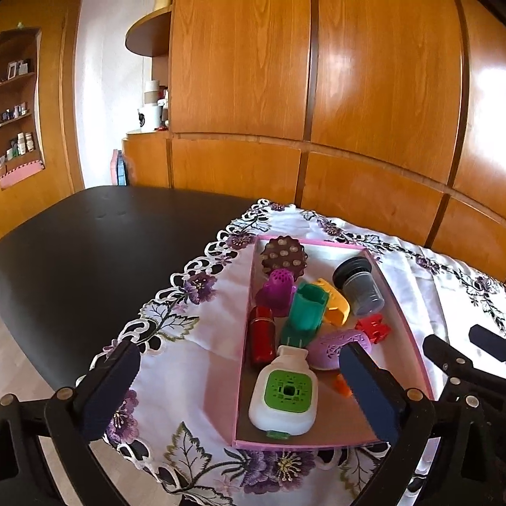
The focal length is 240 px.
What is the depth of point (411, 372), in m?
0.19
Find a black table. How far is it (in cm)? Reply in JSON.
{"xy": [85, 252], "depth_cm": 38.5}
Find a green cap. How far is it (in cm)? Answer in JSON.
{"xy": [286, 393], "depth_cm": 16.6}
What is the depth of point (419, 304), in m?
0.30
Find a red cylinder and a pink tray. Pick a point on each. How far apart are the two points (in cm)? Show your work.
Red cylinder: pixel (262, 337), depth: about 22.5 cm
Pink tray: pixel (409, 339), depth: about 21.3 cm
Gap in the image plane: about 17.1 cm
Depth gap = 22.5 - 21.3 = 1.2 cm
Total distance = sqrt(gap in the image plane^2 + depth gap^2) = sqrt(17.1^2 + 1.2^2) = 17.1 cm
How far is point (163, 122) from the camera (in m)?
0.72
